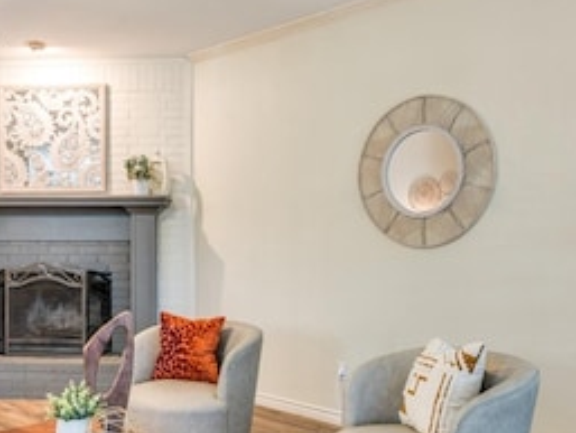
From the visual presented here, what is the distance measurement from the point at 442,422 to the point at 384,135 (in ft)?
6.73

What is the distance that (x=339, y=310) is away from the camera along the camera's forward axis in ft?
14.8

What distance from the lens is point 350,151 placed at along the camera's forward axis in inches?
177

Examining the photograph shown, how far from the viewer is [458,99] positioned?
3966mm

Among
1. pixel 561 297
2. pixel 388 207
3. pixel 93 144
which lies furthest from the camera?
pixel 93 144

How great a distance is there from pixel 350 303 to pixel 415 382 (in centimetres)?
160

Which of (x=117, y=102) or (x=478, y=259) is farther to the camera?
(x=117, y=102)

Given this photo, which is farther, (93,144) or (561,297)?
(93,144)

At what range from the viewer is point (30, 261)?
5.41 meters

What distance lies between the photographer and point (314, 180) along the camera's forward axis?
4.70m

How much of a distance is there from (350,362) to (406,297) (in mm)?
597

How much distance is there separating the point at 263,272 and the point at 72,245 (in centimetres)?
163

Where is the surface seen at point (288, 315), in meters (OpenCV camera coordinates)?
(-0.01, 0.70, 4.85)

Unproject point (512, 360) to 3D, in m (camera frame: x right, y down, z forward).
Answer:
(0.89, 0.58, 2.84)

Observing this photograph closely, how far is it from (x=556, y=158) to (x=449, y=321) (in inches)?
41.2

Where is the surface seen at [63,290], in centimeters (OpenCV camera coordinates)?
(-183, 60, 544)

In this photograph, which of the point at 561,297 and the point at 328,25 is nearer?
the point at 561,297

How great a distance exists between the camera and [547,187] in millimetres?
3624

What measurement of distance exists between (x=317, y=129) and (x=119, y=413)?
274cm

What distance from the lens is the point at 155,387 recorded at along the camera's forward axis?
11.5ft

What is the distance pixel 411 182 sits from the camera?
13.8 feet

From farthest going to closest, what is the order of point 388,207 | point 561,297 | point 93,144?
point 93,144, point 388,207, point 561,297

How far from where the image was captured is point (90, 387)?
249cm
